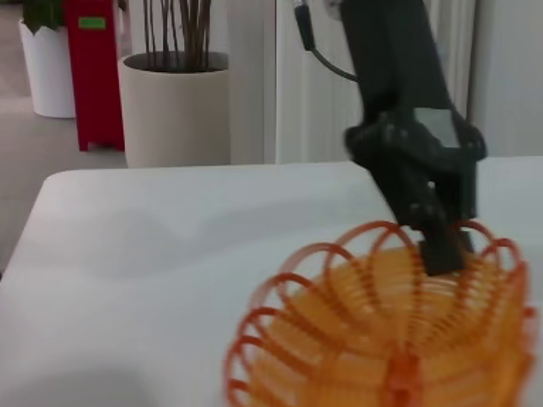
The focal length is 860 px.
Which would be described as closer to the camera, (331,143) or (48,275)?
(48,275)

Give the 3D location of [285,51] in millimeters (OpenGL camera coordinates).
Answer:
(34, 354, -2031)

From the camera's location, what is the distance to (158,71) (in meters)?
2.584

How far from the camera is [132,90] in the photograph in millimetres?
2465

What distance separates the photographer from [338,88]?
2.042m

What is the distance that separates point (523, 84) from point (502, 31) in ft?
0.604

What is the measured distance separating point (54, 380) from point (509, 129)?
1454 millimetres

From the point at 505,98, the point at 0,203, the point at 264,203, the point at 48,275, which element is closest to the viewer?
the point at 48,275

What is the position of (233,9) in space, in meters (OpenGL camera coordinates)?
(-0.098, 0.506, -2.292)

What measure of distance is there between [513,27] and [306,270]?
1301 millimetres

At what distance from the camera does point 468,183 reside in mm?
423

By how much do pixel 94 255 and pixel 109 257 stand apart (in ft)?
0.039

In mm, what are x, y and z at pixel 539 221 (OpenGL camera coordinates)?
(214, -15, -677)

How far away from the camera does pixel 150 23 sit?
279.9 centimetres

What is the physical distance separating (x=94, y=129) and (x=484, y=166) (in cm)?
265.8

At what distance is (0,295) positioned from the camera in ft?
1.861

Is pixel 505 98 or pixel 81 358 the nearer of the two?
pixel 81 358

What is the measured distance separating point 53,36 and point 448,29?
6.295 ft

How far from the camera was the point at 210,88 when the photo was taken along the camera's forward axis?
2419mm

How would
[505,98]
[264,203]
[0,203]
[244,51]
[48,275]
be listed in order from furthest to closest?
1. [0,203]
2. [244,51]
3. [505,98]
4. [264,203]
5. [48,275]

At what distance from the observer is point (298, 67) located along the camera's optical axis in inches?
80.05

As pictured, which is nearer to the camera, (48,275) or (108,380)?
(108,380)

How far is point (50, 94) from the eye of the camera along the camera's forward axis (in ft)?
11.684
